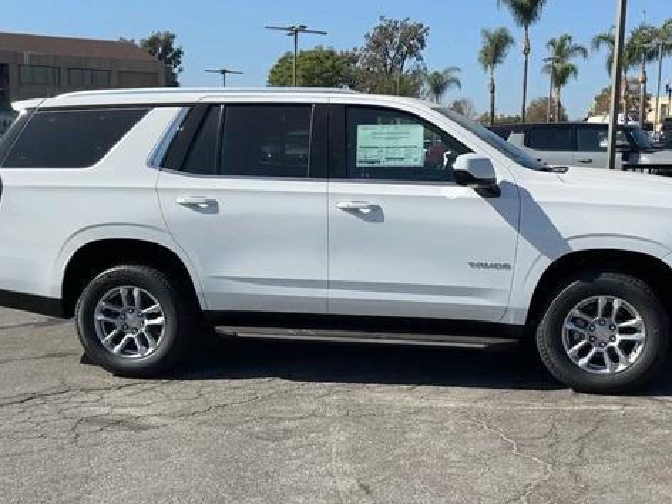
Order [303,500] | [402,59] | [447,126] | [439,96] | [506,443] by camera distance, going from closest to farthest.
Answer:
1. [303,500]
2. [506,443]
3. [447,126]
4. [439,96]
5. [402,59]

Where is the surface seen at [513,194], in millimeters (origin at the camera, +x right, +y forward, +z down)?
(1112, 4977, -362)

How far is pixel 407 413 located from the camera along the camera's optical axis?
4861 mm

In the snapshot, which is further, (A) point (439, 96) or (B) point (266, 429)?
(A) point (439, 96)

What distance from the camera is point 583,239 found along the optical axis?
4882 mm

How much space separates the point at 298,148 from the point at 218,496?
2.41 metres

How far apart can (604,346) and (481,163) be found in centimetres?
143

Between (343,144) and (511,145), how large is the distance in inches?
48.7

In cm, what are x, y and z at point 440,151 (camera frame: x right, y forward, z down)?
(68, 516, -65)

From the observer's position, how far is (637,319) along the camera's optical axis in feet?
16.3

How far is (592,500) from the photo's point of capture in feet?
12.2

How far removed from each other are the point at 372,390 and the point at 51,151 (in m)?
2.76

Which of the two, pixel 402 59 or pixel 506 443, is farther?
pixel 402 59

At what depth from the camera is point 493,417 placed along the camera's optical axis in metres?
4.78

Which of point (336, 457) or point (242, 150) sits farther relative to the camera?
point (242, 150)

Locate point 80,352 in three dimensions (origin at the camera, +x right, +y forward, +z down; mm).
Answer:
(-1998, 6280, 785)

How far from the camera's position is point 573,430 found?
456 cm

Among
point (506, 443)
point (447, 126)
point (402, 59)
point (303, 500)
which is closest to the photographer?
point (303, 500)

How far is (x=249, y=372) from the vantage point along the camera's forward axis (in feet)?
19.0

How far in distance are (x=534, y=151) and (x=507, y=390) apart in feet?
32.9

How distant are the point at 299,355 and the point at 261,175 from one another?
160 centimetres

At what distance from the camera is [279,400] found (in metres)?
5.14

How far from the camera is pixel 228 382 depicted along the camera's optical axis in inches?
218
